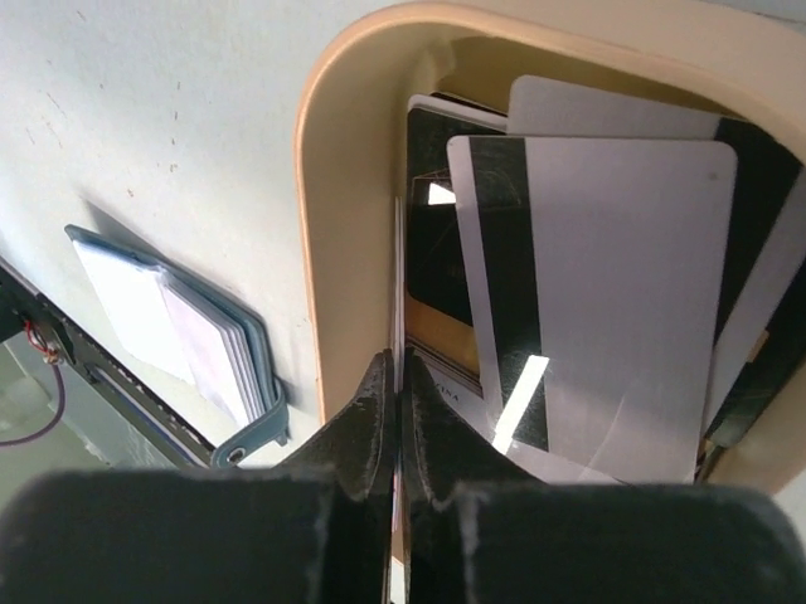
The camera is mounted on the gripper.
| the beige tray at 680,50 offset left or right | 0.038 metres right |
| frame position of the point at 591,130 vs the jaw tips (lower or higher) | higher |
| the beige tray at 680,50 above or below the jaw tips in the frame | above |
